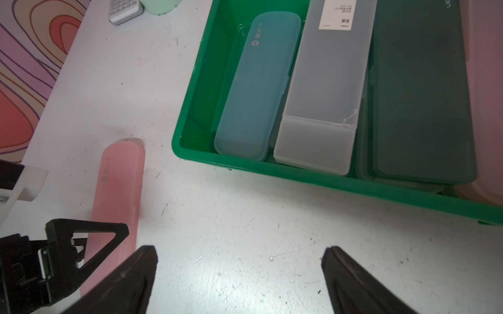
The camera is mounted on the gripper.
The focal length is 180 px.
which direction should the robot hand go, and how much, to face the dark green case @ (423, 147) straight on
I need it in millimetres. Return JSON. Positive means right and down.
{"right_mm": 160, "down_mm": -24}

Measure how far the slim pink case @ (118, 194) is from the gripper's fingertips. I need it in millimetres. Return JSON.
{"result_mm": 266}

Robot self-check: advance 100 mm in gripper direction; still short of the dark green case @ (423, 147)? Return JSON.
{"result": false}

